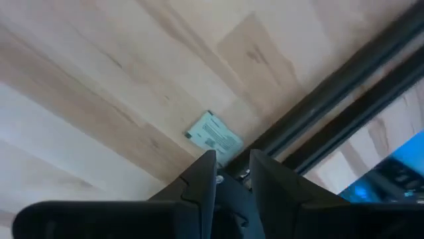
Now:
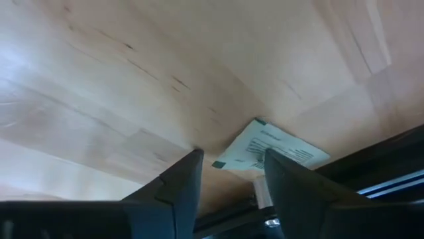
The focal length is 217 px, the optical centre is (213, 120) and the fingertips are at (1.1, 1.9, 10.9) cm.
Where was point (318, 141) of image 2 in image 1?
[235, 130]
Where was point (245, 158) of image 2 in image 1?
[202, 134]
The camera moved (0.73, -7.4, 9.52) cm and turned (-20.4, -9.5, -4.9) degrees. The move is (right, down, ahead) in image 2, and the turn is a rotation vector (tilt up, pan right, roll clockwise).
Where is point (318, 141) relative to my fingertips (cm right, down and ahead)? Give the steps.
Match in image 1: (235, 130)
Lens distortion: small
Without the rotation = (235, 130) rotated by (20.4, 9.5, 4.9) degrees = (277, 53)
Shift in y = 53 - 141 = -88 px
Pixels from centre = 53 - 120 = -67 px
Depth = (focal length · move down - pixels from centre · move ahead) / shift = (217 · (-7.4) - (-67) · 9.52) / (-88) = (-1605.8 - (-637.84)) / (-88) = -967.96 / (-88) = 11.0 cm
Right of the camera = (x - centre x) · depth / focal length = (318 - 213) · 11.0 / 217 = 5.3 cm
Down from the camera = (y - centre y) · depth / focal length = (141 - 120) · 11.0 / 217 = 1.1 cm
Offset = (right, down, depth) - fingertips = (5.3, 1.1, 11.0) - (1.1, 1.9, 10.9) = (4.2, -0.8, 0.1) cm
Between the fingers? maybe
